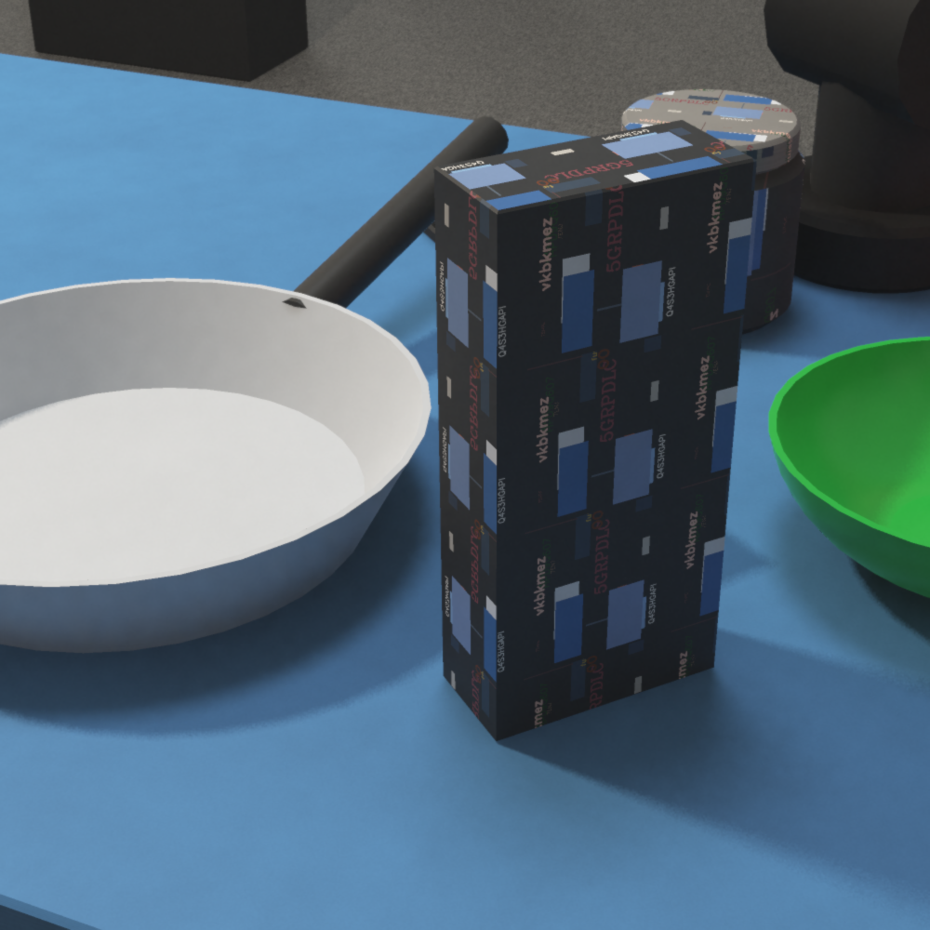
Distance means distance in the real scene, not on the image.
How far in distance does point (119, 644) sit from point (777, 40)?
1.520 ft

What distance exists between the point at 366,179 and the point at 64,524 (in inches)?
15.21

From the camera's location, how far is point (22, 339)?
73.9 centimetres

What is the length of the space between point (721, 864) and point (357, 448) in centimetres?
26.4

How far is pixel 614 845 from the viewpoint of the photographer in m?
0.511

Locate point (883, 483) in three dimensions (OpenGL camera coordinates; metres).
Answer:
(0.167, -0.007, -0.677)

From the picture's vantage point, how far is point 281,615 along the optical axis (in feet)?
2.013

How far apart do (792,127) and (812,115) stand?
7.906ft

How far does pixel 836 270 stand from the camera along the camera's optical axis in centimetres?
83.9

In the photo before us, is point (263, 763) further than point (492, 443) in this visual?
Yes

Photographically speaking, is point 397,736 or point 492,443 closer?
point 492,443

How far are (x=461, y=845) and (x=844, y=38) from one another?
1.517 feet

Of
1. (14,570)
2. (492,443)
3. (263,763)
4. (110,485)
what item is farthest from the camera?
(110,485)

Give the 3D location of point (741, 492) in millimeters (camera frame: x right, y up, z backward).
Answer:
(111, -11, -683)

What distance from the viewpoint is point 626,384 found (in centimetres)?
50.6

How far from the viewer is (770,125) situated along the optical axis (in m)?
0.776

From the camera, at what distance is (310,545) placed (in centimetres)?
58.8

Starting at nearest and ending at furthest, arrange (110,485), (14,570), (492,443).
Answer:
(492,443), (14,570), (110,485)

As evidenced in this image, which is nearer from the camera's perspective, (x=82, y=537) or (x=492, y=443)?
(x=492, y=443)

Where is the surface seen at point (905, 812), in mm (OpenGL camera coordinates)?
(136, -107, -522)

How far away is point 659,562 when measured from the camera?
54.8cm

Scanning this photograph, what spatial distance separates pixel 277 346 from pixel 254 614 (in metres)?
0.173

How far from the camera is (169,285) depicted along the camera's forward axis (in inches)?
29.72
